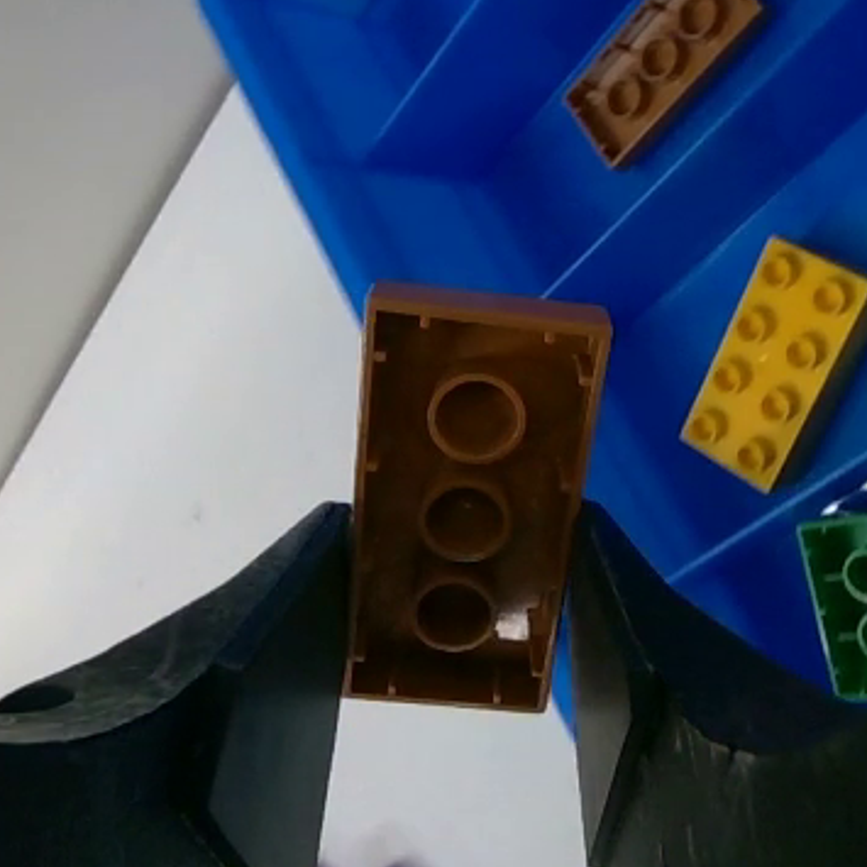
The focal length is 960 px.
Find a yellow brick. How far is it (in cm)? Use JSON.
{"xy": [807, 313], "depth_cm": 25.3}
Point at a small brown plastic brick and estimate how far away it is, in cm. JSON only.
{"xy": [482, 384], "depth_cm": 12.8}
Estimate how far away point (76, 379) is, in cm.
58.6
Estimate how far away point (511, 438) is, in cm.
12.5
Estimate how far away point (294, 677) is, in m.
0.10
